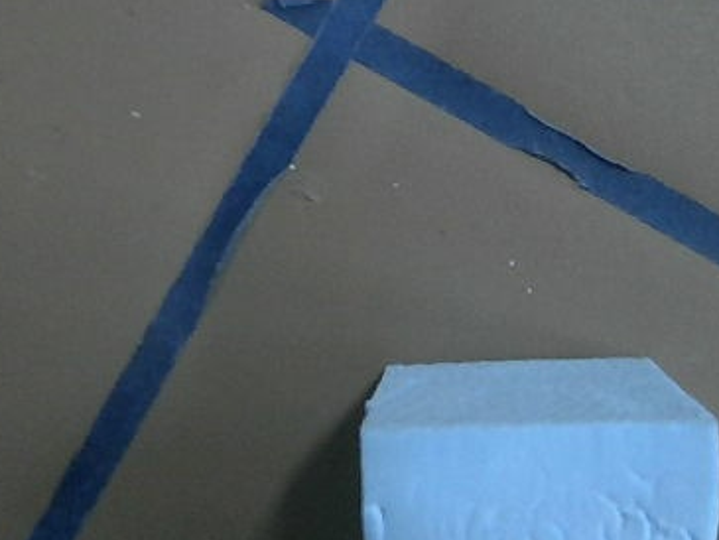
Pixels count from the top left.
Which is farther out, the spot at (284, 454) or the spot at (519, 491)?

the spot at (284, 454)

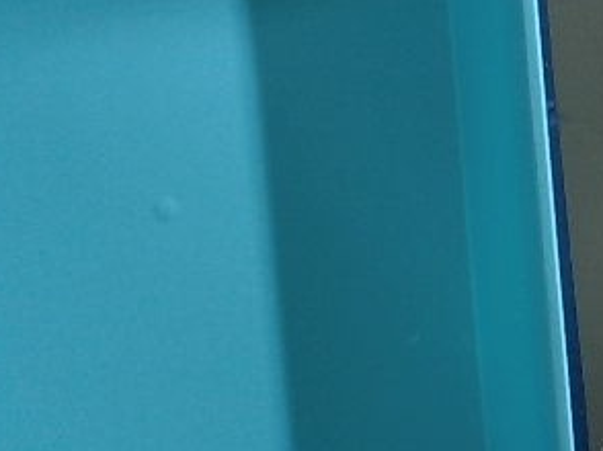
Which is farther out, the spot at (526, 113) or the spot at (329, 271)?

the spot at (329, 271)

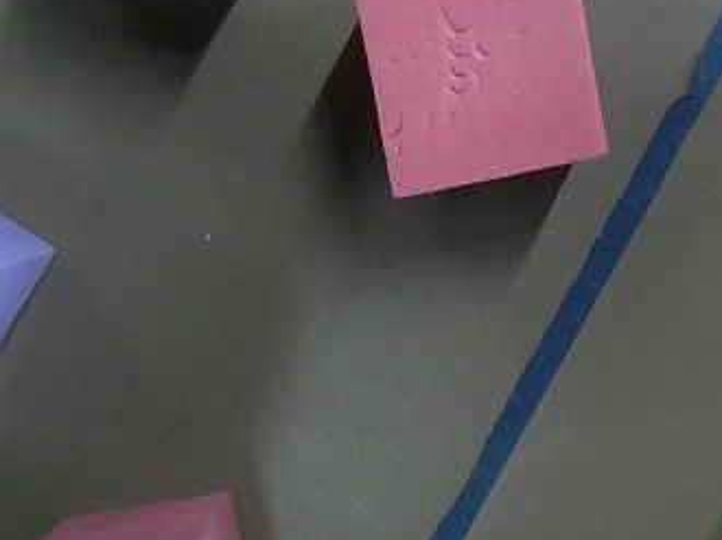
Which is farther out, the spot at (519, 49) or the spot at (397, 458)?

the spot at (397, 458)

